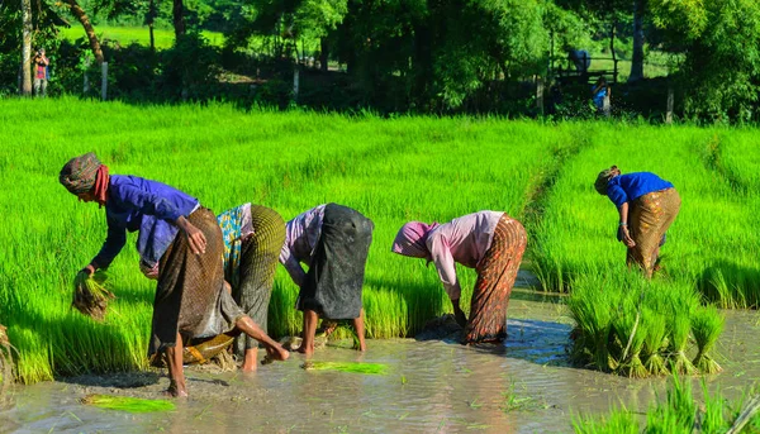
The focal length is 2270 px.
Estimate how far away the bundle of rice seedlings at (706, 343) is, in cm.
1197.3
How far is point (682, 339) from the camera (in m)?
11.822
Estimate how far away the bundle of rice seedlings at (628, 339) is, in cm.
1176.2
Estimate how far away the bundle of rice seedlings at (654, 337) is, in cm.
1176.9
